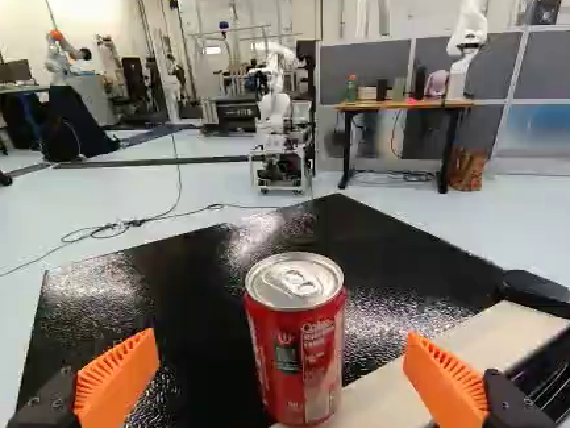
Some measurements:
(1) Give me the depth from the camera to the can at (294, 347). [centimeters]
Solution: 15.6
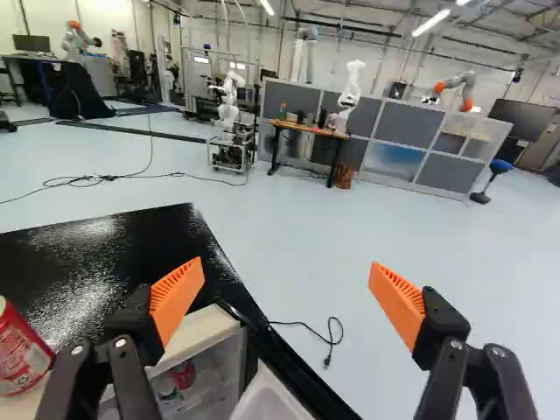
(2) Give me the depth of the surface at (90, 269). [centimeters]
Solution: 35.5
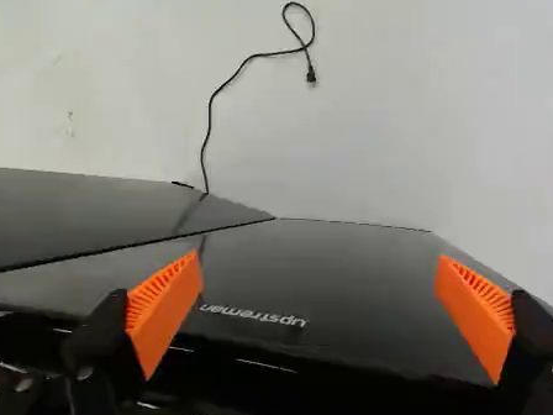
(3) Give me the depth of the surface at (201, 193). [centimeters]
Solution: 101.3
